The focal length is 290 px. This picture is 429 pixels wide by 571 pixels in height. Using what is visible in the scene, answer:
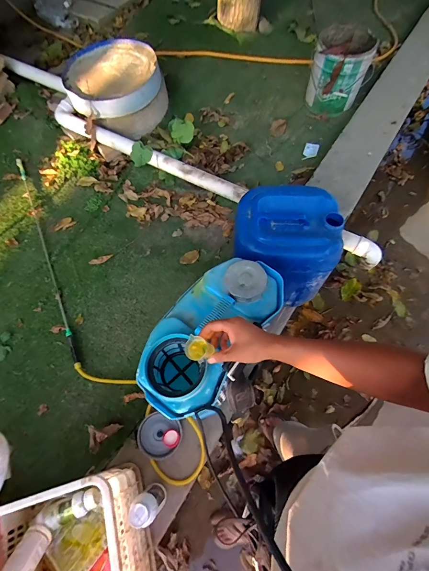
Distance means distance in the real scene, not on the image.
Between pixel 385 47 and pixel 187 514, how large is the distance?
9.171ft

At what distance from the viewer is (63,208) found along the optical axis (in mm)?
1468

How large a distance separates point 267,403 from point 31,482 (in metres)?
0.950

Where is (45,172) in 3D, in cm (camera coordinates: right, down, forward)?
(-93.5, -62.3, 159.7)

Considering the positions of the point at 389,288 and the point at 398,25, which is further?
the point at 398,25

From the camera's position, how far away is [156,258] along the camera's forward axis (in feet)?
4.280

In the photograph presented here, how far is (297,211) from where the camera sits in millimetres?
843

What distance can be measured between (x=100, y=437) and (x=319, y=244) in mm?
893

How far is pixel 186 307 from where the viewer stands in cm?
67.1

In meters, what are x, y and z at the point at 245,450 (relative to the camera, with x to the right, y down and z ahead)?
(0.137, 0.736, 1.286)

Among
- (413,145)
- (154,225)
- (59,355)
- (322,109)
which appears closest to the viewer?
(59,355)

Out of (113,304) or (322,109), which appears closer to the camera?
(113,304)

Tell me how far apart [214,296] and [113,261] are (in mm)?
781

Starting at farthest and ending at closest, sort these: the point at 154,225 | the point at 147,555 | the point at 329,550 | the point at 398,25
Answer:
the point at 398,25
the point at 154,225
the point at 147,555
the point at 329,550

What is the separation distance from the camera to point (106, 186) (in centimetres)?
152.0

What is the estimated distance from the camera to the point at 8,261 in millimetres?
1317

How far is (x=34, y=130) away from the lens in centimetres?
172.3

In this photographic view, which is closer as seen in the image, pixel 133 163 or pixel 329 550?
pixel 329 550

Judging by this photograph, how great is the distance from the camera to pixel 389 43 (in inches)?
71.43

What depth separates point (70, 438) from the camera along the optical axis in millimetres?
977

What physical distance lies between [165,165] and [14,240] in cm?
81.5

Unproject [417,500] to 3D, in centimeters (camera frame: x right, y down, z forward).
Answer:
(17.2, 18.3, 24.6)

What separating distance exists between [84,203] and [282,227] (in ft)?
3.593
